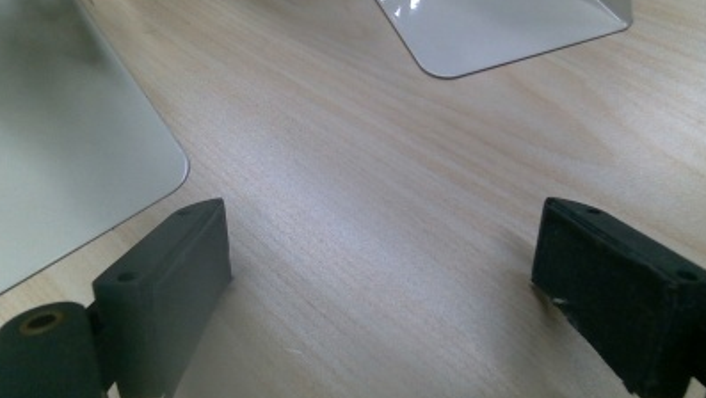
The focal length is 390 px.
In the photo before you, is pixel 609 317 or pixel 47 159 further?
pixel 47 159

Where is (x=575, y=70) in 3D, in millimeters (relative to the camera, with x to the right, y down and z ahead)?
(80, -47, 139)

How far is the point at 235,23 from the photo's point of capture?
15.0 cm

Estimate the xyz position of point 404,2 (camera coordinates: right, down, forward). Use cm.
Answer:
(2.1, -8.0, 15.7)

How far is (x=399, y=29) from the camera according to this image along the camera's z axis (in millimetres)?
149

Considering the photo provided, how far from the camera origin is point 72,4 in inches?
6.09

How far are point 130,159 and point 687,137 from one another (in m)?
0.178

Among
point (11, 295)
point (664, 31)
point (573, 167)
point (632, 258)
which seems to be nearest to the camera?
point (632, 258)

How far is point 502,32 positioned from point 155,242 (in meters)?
0.141

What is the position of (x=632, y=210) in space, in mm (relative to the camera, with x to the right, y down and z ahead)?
(81, 3, 113)

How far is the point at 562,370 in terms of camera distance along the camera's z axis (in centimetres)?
9.2

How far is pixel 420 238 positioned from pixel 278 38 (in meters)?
0.095

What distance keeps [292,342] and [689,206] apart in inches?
4.69

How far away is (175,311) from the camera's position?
2.60 inches

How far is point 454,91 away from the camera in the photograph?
0.134 metres

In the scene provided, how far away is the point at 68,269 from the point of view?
0.337ft

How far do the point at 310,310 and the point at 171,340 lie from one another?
39 millimetres

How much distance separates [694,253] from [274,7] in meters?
0.163

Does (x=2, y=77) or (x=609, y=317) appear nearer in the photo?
(x=609, y=317)

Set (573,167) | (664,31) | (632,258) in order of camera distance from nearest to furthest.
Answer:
(632,258)
(573,167)
(664,31)

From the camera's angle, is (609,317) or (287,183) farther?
(287,183)

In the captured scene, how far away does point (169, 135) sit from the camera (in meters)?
0.124

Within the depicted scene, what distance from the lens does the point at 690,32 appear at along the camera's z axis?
0.149 m
